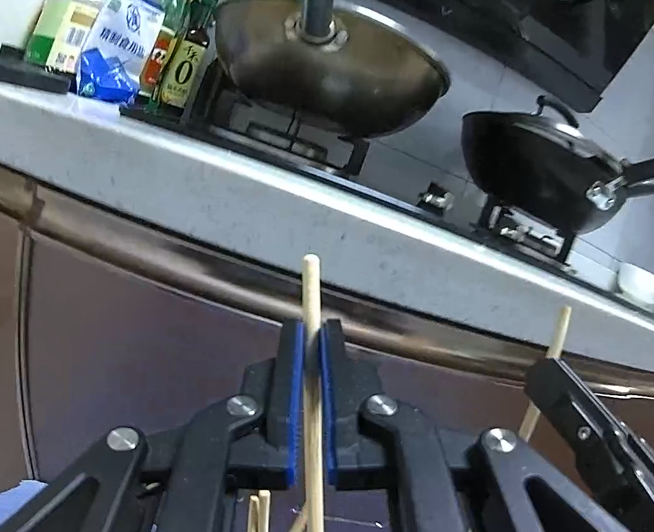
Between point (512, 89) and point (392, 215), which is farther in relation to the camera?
point (512, 89)

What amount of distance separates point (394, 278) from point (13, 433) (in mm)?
359

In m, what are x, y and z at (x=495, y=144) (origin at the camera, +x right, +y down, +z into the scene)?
(0.242, -0.167, 0.495)

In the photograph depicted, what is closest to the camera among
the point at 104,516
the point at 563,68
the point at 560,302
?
the point at 104,516

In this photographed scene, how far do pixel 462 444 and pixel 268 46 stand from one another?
0.396 meters

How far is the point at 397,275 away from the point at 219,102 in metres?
0.538

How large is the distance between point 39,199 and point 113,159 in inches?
2.57

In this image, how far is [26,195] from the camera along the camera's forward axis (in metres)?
0.186

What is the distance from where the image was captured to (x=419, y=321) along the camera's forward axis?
236 millimetres

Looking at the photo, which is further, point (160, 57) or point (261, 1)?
point (160, 57)

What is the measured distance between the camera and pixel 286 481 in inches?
2.73

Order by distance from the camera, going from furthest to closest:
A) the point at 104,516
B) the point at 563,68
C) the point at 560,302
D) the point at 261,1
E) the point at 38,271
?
the point at 563,68 → the point at 261,1 → the point at 560,302 → the point at 38,271 → the point at 104,516

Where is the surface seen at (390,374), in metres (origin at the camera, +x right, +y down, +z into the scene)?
(0.042, 0.072, 0.248)

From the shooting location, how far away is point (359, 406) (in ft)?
0.275

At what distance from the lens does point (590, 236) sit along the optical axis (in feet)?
2.878

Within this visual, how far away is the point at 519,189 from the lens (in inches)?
19.70

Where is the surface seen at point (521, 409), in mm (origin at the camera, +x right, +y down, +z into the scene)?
(161, 122, 278)

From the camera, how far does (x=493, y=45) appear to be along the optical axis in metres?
0.653

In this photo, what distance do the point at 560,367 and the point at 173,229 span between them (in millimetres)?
196

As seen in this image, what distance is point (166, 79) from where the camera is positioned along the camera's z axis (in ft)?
1.863

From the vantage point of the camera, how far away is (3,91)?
159mm

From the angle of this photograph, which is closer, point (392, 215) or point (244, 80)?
point (392, 215)

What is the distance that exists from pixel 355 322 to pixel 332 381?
5.49 inches
